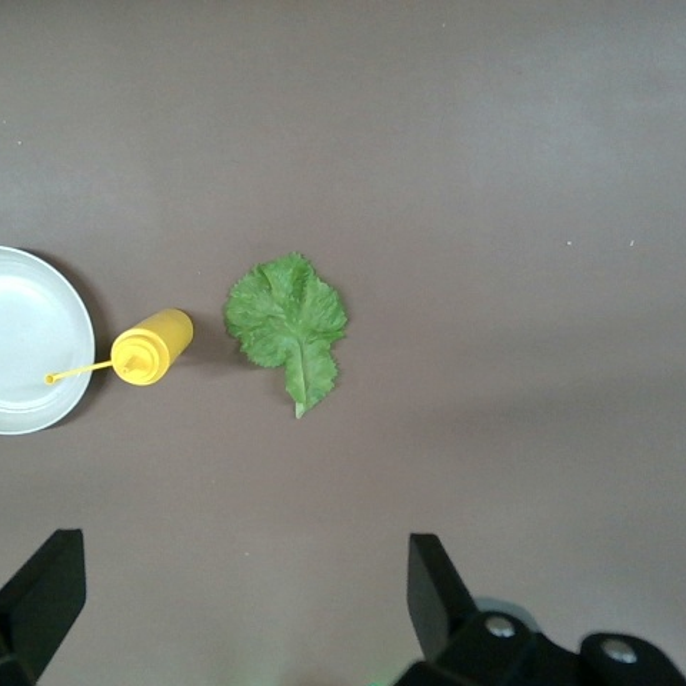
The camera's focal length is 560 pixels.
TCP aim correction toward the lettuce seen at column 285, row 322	Right 1.2 centimeters and up 3.6 centimeters
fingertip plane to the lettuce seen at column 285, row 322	41.1 centimeters
